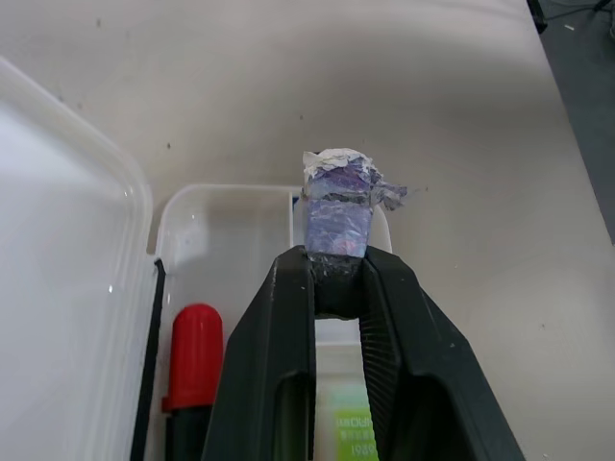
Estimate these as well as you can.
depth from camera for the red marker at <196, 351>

12.8cm

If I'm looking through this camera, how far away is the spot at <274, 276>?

7.9cm

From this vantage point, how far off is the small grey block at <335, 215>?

9.2cm

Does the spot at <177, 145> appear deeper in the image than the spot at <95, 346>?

yep

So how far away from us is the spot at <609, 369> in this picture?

14.3cm

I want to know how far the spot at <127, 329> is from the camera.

13.7cm

